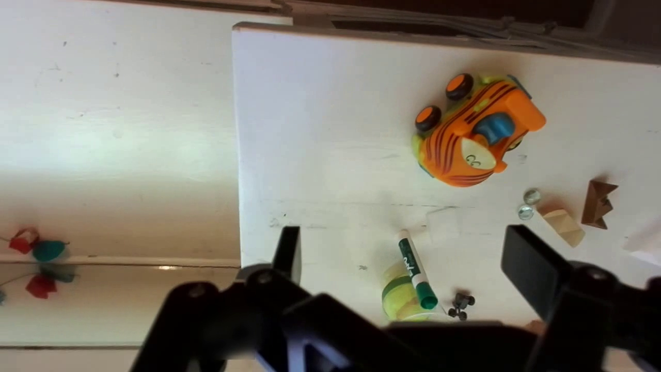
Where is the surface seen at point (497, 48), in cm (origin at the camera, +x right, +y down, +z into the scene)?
(16.3, -13.9, 37.6)

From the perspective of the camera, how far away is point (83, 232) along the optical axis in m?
0.707

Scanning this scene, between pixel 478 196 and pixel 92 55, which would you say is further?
pixel 92 55

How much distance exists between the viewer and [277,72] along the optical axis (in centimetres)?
36.8

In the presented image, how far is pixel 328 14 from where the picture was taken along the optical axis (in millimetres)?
1214

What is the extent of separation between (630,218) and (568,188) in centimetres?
11.1

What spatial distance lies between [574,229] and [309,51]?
14.94 inches

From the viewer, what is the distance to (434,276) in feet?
1.692

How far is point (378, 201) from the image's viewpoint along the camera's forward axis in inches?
17.71

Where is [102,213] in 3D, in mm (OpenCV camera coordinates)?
(-419, 45, 690)

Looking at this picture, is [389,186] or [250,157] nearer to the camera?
[250,157]

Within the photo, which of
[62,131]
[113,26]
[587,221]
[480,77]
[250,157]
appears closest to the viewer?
[480,77]

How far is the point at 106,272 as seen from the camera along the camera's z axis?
0.739 m

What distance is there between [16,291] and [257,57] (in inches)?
29.46

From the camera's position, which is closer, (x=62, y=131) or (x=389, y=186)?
(x=389, y=186)

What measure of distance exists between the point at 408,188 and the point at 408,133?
0.070 metres

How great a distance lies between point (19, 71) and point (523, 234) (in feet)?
2.346

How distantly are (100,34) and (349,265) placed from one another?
48.7 centimetres

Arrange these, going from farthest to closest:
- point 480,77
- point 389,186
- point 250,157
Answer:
point 389,186
point 250,157
point 480,77

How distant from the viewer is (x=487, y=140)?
0.370 m

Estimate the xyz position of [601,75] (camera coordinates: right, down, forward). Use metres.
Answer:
(0.277, -0.117, 0.391)

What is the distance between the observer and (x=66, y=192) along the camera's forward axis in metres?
0.668

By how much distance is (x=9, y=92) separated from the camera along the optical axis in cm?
58.3
